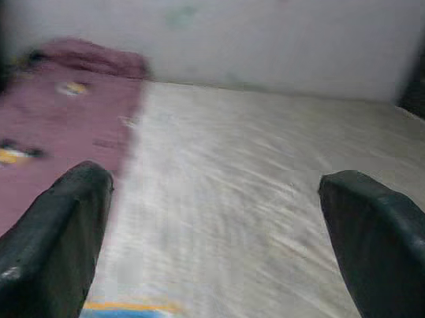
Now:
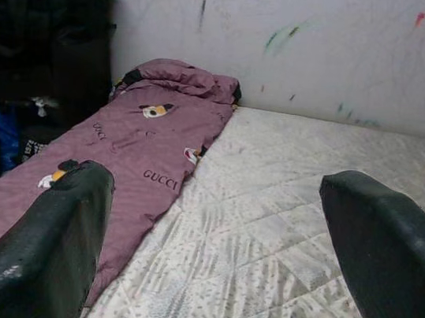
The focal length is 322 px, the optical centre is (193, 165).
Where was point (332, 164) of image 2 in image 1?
[239, 119]
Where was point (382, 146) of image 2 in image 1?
[268, 103]
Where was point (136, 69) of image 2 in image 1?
[39, 49]
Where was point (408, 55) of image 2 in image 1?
[275, 31]
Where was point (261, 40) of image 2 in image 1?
[161, 18]
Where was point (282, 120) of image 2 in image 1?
[189, 90]
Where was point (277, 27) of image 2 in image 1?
[174, 7]
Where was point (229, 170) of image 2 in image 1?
[163, 132]
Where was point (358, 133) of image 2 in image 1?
[249, 95]
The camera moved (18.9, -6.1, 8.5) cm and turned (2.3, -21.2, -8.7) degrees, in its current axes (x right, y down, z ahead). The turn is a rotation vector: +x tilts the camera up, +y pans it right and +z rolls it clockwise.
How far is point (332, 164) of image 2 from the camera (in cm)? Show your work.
In image 1: (239, 119)
Lens distortion: small
With the camera's turn undone = (239, 119) rotated by (-2.3, 21.2, 8.7) degrees = (380, 145)
Parallax in x = 380 − 332 = 48 px
Pixels from centre = 380 − 193 = 187 px
Depth = (focal length × move right − pixels from centre × move ahead) / parallax = (322 × 18.9 − 187 × 8.5) / 48 = (6085.8 − 1589.5) / 48 = 4496.3 / 48 = 93.7 cm
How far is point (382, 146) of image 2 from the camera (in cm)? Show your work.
In image 1: (268, 103)
Lens distortion: small
With the camera's turn undone = (268, 103) rotated by (-2.3, 21.2, 8.7) degrees = (421, 131)
Parallax in x = 421 − 382 = 39 px
Pixels from centre = 421 − 193 = 228 px
Depth = (focal length × move right − pixels from centre × move ahead) / parallax = (322 × 18.9 − 228 × 8.5) / 39 = (6085.8 − 1938) / 39 = 4147.8 / 39 = 106.4 cm
